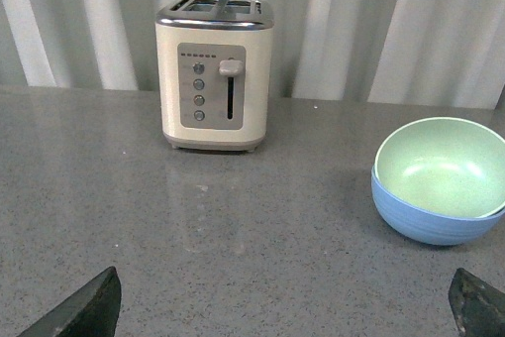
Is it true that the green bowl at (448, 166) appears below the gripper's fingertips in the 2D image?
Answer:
Nope
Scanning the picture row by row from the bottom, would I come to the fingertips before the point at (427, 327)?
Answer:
Nope
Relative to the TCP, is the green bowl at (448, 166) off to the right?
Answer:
Yep
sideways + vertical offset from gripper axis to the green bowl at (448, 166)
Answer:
Right 9 in; down 5 in
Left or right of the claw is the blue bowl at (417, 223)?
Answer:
Right
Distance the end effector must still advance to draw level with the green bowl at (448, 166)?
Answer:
13 in
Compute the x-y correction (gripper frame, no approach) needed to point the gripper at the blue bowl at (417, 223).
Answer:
Right 6 in; down 5 in
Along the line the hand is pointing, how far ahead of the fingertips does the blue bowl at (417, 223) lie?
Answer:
9 in
